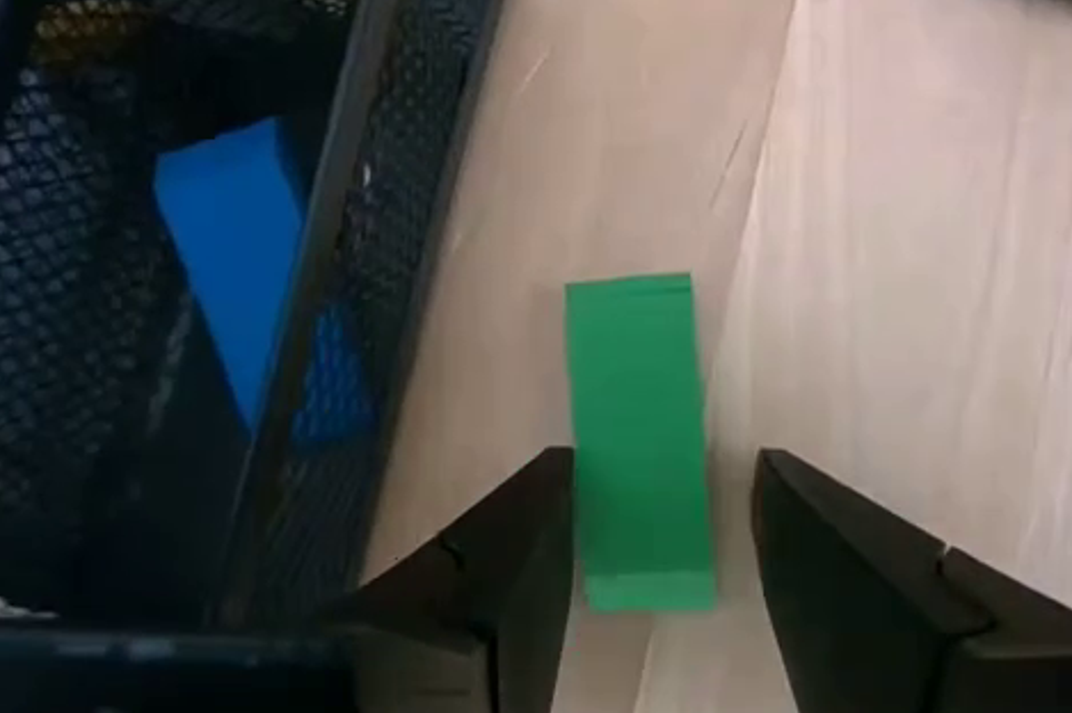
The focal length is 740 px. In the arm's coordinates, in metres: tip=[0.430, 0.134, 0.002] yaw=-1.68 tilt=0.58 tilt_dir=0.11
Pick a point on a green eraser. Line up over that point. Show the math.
Green eraser: pixel (636, 442)
Going straight down, the gripper lands at: (656, 487)
Gap right in the picture: about -0.003 m
Gap up in the picture: about 0.007 m
Picture right, in the arm's axes = (cos(yaw), sin(yaw)) = (cos(-1.68), sin(-1.68)) = (-0.109, -0.994)
Picture up, in the arm's axes = (-sin(yaw), cos(yaw)) = (0.994, -0.109)
Move = gap right * picture right + gap up * picture up = -0.003 * (-0.109, -0.994) + 0.007 * (0.994, -0.109) = (0.007, 0.002) m
Target = tip + move = (0.430, 0.134) + (0.007, 0.002) = (0.437, 0.136) m
Distance to move = sqrt(0.007^2 + 0.002^2) = 0.007 m
Lined up already (within 0.02 m)? 0.007 < 0.02, so yes
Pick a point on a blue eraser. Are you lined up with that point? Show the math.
Blue eraser: pixel (261, 259)
Going straight down, the gripper lands at: (656, 487)
Gap right in the picture: about -0.060 m
Gap up in the picture: about 0.035 m
Picture right, in the arm's axes = (cos(yaw), sin(yaw)) = (cos(-1.68), sin(-1.68)) = (-0.109, -0.994)
Picture up, in the arm's axes = (-sin(yaw), cos(yaw)) = (0.994, -0.109)
Move = gap right * picture right + gap up * picture up = -0.060 * (-0.109, -0.994) + 0.035 * (0.994, -0.109) = (0.041, 0.056) m
Target = tip + move = (0.430, 0.134) + (0.041, 0.056) = (0.471, 0.190) m
Distance to move = sqrt(0.041^2 + 0.056^2) = 0.069 m
Lined up (within 0.02 m)? 0.069 >= 0.02, so no
